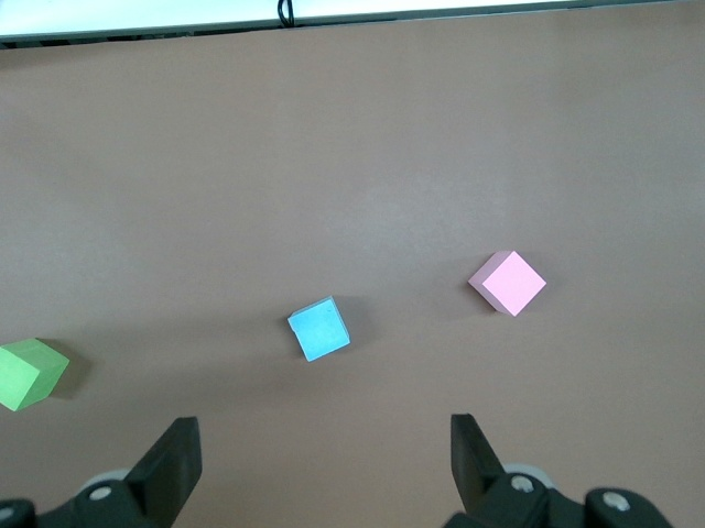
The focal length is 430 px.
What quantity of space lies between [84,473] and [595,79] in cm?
91.3

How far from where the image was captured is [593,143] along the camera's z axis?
0.598m

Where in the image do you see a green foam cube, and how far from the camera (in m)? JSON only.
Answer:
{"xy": [29, 374], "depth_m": 0.527}

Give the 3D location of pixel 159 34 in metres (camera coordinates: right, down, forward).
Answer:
(-0.275, -0.325, 0.592)

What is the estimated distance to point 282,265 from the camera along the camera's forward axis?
0.594 m

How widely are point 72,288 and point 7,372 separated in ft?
0.412

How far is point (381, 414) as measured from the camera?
60.2 centimetres

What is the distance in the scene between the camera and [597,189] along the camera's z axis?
60.0cm

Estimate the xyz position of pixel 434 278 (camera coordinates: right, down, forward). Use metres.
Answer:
(0.111, 0.018, 0.599)

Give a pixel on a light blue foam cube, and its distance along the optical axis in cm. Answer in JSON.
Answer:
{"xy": [320, 329], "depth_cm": 53.8}

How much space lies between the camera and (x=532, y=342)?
60.3 centimetres

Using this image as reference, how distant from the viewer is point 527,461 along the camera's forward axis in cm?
60.7

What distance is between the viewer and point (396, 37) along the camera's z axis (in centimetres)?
59.2

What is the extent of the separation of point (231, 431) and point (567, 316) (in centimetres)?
50.3

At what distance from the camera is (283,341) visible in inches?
23.49

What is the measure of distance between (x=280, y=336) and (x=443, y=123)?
375 mm
